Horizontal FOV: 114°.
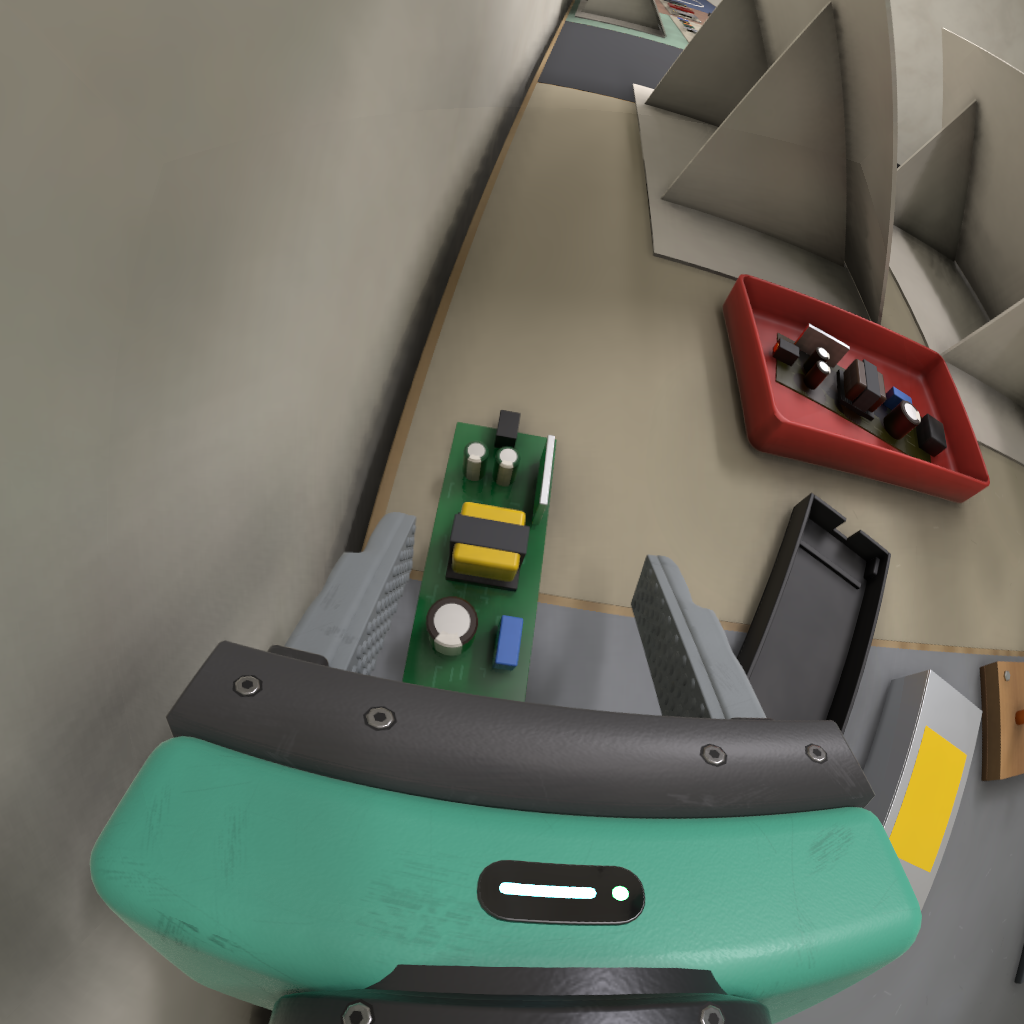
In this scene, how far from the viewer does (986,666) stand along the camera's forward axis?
20.4 cm

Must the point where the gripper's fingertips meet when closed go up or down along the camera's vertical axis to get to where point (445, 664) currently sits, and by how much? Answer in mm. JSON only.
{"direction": "down", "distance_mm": 41}

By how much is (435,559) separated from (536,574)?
4.1 cm

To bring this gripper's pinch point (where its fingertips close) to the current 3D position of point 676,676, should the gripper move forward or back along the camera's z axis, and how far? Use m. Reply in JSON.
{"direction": "back", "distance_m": 0.047}

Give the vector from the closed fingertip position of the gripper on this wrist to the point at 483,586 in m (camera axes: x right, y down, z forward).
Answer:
(-0.016, 0.013, 0.035)

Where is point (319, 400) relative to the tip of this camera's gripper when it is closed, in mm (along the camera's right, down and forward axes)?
(-67, -52, -9)

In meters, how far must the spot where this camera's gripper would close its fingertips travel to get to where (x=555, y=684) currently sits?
0.056

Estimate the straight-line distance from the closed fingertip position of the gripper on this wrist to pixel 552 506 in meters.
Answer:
0.060

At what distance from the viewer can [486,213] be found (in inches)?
12.08

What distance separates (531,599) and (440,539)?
0.044 metres

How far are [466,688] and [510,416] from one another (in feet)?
0.378

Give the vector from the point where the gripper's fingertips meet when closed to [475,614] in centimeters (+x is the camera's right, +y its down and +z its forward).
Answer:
(-1.8, 1.9, 1.1)

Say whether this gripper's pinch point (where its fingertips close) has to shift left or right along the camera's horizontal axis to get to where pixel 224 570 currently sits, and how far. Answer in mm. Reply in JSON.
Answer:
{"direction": "left", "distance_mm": 74}

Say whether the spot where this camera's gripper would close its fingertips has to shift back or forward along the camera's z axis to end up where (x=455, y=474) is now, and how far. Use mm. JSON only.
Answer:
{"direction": "forward", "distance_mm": 55}

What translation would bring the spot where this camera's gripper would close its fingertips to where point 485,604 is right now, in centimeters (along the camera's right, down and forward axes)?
(-1.5, 2.0, 3.3)

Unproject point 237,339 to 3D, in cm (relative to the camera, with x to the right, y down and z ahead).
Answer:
(-5.9, -3.7, 9.5)

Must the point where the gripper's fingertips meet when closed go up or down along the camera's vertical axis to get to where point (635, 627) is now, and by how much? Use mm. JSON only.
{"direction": "down", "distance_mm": 31}

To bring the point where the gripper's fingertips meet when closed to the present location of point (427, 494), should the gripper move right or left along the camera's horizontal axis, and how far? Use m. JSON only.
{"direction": "left", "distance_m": 0.041}

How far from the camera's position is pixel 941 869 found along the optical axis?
0.518 feet

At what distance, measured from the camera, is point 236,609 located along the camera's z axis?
0.390ft
